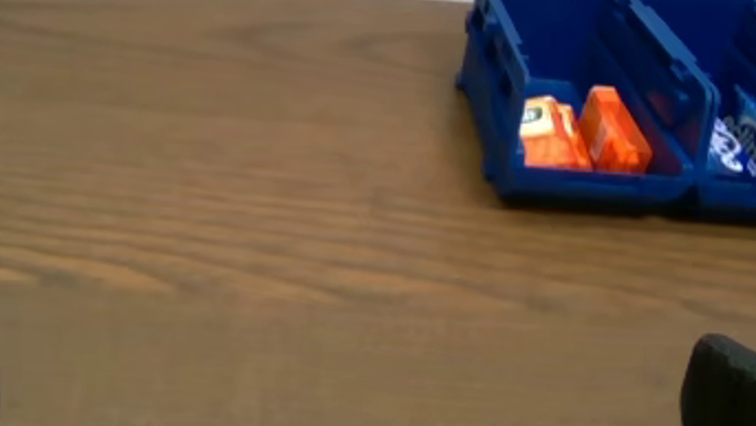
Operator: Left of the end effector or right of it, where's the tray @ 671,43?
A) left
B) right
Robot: B
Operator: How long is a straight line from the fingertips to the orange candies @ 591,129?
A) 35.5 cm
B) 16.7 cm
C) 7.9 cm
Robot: A
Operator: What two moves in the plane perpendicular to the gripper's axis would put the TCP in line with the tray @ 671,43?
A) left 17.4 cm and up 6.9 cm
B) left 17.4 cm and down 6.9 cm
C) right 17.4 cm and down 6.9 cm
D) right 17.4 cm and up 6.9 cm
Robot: C
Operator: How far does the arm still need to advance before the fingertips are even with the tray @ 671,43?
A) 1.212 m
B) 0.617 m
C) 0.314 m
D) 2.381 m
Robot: C
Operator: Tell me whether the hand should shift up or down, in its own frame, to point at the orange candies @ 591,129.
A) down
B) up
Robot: A
